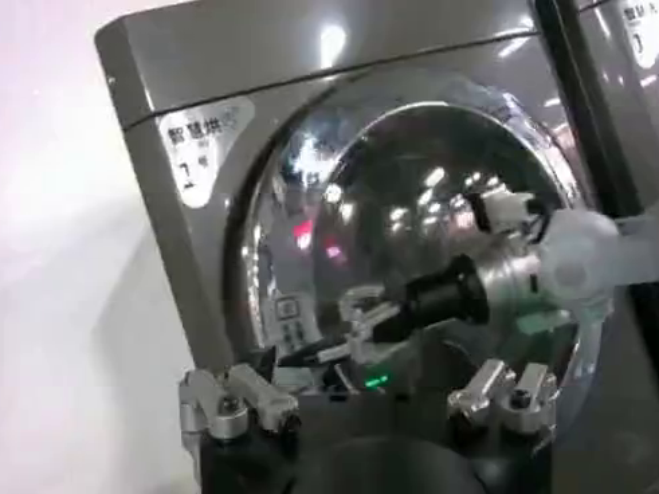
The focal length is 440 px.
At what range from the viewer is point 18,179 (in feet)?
4.158

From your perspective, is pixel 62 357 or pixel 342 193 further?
pixel 62 357

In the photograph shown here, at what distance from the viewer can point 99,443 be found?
123.8cm

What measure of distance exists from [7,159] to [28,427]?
74.5 cm

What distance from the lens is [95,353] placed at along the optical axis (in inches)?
49.77

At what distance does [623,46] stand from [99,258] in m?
1.352

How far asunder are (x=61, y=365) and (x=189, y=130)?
100.9cm

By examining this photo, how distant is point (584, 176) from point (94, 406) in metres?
1.327

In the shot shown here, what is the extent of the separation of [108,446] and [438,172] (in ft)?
3.902

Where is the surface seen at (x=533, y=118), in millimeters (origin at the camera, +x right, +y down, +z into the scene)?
(326, -205, 697)

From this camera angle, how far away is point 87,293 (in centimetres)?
127.8

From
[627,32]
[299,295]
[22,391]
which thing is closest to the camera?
[299,295]

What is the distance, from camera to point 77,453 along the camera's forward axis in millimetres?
1221

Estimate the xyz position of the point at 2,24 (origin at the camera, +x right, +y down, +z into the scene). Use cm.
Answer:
(-95.2, -64.7, 130.4)

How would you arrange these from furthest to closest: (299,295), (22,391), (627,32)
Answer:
(22,391)
(627,32)
(299,295)

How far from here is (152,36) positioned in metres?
0.562

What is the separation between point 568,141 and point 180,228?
62.3 cm

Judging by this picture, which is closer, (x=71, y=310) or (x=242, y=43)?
(x=242, y=43)

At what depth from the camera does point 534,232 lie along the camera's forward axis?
388 millimetres

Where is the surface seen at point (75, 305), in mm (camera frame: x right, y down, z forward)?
(-720, 166, 1267)

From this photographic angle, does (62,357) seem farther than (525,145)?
Yes

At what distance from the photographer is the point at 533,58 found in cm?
71.2

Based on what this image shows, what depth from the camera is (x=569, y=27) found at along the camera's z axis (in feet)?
2.484
